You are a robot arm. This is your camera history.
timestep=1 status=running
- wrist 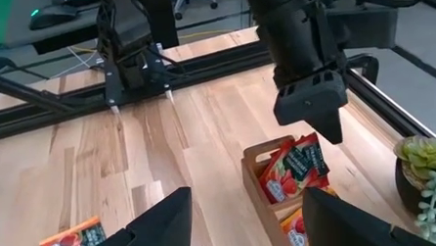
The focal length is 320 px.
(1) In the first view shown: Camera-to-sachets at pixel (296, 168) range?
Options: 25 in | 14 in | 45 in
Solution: 14 in
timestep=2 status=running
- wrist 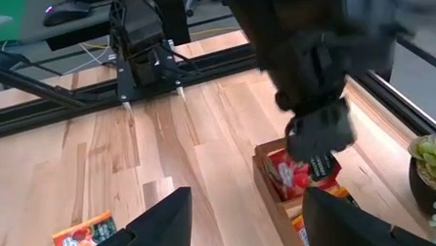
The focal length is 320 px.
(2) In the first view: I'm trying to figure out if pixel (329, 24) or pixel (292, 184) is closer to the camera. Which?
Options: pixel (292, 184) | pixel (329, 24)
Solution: pixel (329, 24)
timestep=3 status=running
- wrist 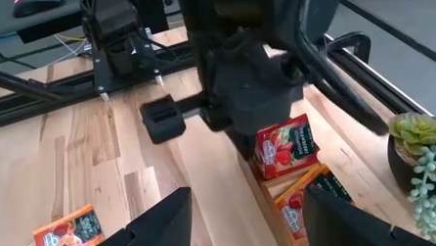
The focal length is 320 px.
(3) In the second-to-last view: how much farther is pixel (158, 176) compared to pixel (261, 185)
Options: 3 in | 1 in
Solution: 3 in
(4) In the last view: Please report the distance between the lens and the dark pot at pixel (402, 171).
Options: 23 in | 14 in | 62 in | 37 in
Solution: 14 in
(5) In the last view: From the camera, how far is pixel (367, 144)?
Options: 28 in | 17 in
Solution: 17 in
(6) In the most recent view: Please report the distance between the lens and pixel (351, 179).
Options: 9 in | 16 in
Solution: 16 in
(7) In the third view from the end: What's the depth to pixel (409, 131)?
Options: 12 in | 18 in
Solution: 18 in
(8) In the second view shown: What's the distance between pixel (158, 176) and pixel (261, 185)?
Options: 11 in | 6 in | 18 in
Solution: 6 in
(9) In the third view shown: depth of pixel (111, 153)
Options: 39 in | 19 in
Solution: 19 in
